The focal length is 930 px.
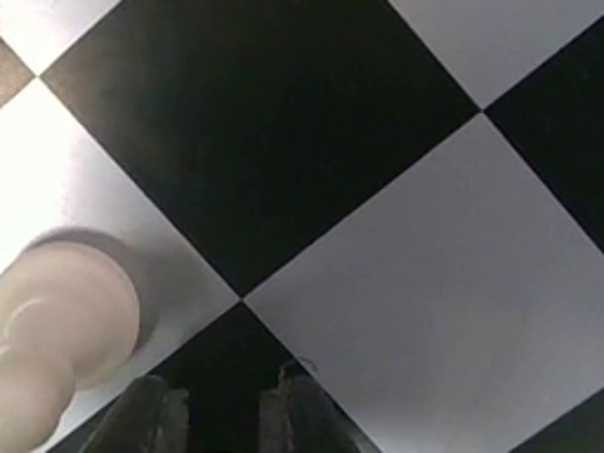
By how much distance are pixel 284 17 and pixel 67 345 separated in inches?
1.48

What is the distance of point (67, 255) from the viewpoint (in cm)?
9.4

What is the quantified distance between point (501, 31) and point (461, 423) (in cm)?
4.2

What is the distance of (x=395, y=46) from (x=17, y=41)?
3.8cm

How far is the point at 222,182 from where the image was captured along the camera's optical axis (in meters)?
0.095

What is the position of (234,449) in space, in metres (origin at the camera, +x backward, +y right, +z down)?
(-0.105, -0.008, 0.024)

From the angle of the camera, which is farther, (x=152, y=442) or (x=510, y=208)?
(x=510, y=208)

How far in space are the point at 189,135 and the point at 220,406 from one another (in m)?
0.031

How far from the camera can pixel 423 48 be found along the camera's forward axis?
3.53 inches

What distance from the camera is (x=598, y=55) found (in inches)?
3.54

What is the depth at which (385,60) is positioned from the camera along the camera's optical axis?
0.296 feet

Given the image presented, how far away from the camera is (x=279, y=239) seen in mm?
97

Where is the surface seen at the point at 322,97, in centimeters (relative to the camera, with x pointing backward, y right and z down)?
(-9.2, 0.2, -1.3)

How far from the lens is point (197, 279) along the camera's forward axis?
9.8cm

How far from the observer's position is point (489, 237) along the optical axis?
9.6 centimetres

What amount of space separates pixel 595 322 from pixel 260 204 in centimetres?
3.6

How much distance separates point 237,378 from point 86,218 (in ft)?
0.078

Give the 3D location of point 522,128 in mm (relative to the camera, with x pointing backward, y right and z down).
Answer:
(-92, 22, -10)

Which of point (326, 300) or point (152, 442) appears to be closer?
point (152, 442)

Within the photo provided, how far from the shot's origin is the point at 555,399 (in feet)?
0.337
